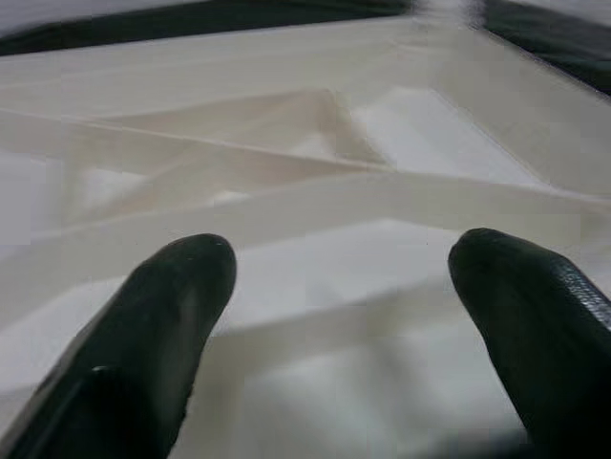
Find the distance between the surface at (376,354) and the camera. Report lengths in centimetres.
14.7 centimetres.
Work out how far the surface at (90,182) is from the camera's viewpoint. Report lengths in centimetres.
21.0 centimetres.
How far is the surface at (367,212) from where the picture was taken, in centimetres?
19.9 centimetres.
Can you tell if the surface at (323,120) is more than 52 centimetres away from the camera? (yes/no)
No.
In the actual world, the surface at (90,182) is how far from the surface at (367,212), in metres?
0.152 metres.
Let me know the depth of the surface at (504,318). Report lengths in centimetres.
7.7 centimetres.
